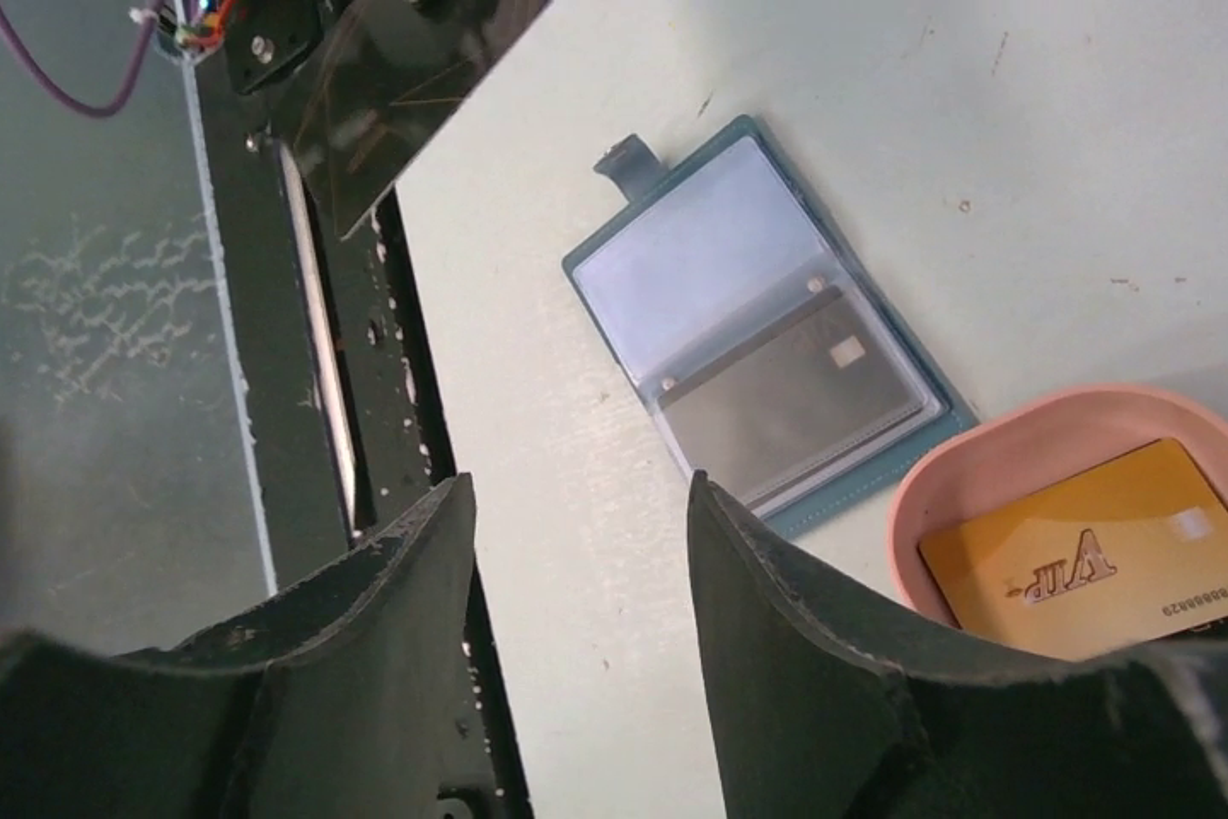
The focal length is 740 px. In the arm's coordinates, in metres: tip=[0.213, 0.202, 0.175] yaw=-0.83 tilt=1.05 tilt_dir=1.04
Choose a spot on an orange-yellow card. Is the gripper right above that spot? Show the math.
Orange-yellow card: at (1099, 546)
Where the gripper would land: (763, 484)
Error right in the picture ~ 0.111 m
Error up in the picture ~ -0.019 m
Picture right, in the arm's axes = (cos(yaw), sin(yaw)) = (cos(-0.83), sin(-0.83)) = (0.675, -0.738)
Picture up, in the arm's axes = (-sin(yaw), cos(yaw)) = (0.738, 0.675)
Move = error right * picture right + error up * picture up = 0.111 * (0.675, -0.738) + (-0.019) * (0.738, 0.675) = (0.061, -0.095) m
Goal = tip + move = (0.213, 0.202) + (0.061, -0.095) = (0.274, 0.107) m
Distance to move = sqrt(0.061**2 + (-0.095)**2) = 0.113 m
Lined up (within 0.02 m)? 0.113 >= 0.02, so no
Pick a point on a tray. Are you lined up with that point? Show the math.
Tray: at (1036, 447)
Where the gripper would land: (763, 484)
Error right in the picture ~ 0.094 m
Error up in the picture ~ 0.013 m
Picture right, in the arm's axes = (cos(yaw), sin(yaw)) = (cos(-0.83), sin(-0.83)) = (0.675, -0.738)
Picture up, in the arm's axes = (-sin(yaw), cos(yaw)) = (0.738, 0.675)
Move = error right * picture right + error up * picture up = 0.094 * (0.675, -0.738) + 0.013 * (0.738, 0.675) = (0.073, -0.061) m
Goal = tip + move = (0.213, 0.202) + (0.073, -0.061) = (0.286, 0.141) m
Distance to move = sqrt(0.073**2 + (-0.061)**2) = 0.095 m
Lined up (within 0.02 m)? 0.095 >= 0.02, so no
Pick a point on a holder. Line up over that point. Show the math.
Holder: at (712, 256)
Where the gripper would land: (763, 484)
Error right in the picture ~ -0.017 m
Error up in the picture ~ 0.093 m
Picture right, in the arm's axes = (cos(yaw), sin(yaw)) = (cos(-0.83), sin(-0.83)) = (0.675, -0.738)
Picture up, in the arm's axes = (-sin(yaw), cos(yaw)) = (0.738, 0.675)
Move = error right * picture right + error up * picture up = -0.017 * (0.675, -0.738) + 0.093 * (0.738, 0.675) = (0.057, 0.075) m
Goal = tip + move = (0.213, 0.202) + (0.057, 0.075) = (0.270, 0.277) m
Distance to move = sqrt(0.057**2 + 0.075**2) = 0.094 m
Lined up before moving (within 0.02 m)? 0.094 >= 0.02, so no
